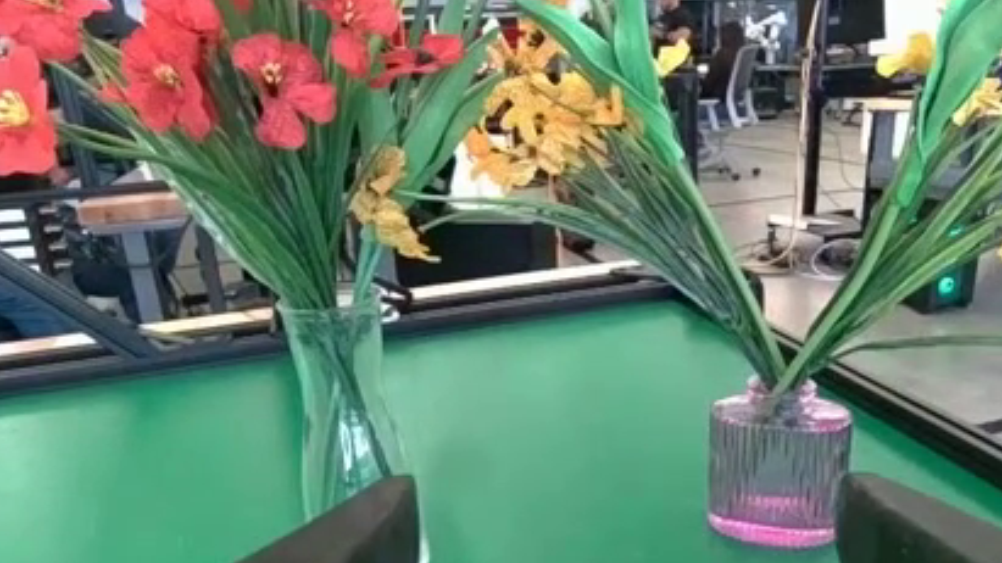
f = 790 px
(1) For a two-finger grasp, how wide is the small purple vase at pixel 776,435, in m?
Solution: About 0.066m.
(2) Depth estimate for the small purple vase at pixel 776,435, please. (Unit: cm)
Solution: About 38.0cm.
